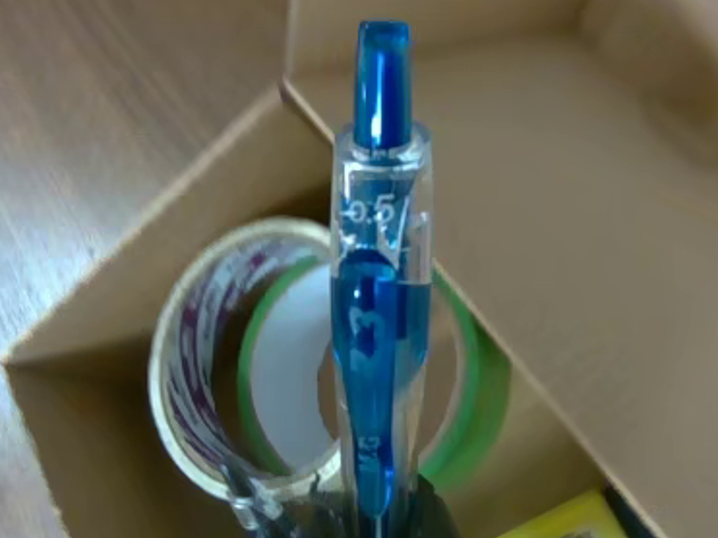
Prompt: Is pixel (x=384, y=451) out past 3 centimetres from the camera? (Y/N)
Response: Y

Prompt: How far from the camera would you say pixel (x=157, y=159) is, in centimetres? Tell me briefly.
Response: Pixel (x=157, y=159) lies at roughly 34.7 centimetres from the camera.

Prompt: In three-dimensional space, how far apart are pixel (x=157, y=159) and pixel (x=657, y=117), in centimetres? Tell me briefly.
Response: A straight line from pixel (x=157, y=159) to pixel (x=657, y=117) would be 24.9 centimetres long.

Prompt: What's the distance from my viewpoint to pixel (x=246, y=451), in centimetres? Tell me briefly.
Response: Pixel (x=246, y=451) has a depth from the camera of 21.5 centimetres.

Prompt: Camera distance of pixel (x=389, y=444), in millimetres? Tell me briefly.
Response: Measured from the camera, pixel (x=389, y=444) is 78 millimetres away.

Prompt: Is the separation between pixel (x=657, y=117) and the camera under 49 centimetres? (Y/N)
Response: Y

